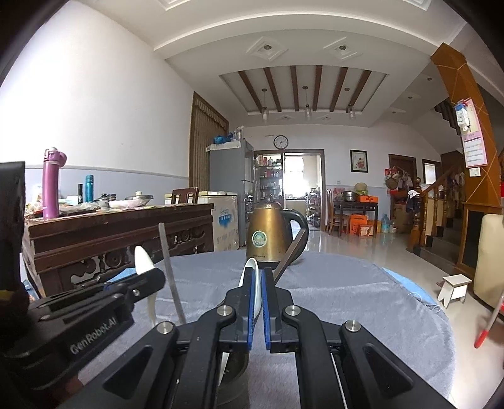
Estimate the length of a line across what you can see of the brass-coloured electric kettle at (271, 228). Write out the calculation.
Real size ≈ 21.0 cm
Edge pixels: (246, 258), (288, 209)
Apparent size = sqrt((288 - 246)^2 + (258 - 209)^2) = 65 px
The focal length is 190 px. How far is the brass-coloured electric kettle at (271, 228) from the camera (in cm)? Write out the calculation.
Depth = focal length * real size / apparent size = 190 * 21.0 / 65 = 61.4 cm
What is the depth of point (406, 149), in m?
3.730
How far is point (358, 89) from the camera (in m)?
2.442
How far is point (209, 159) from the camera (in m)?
3.201
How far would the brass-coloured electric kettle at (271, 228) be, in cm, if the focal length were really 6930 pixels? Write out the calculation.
Depth = focal length * real size / apparent size = 6930 * 21.0 / 65 = 2238.9 cm
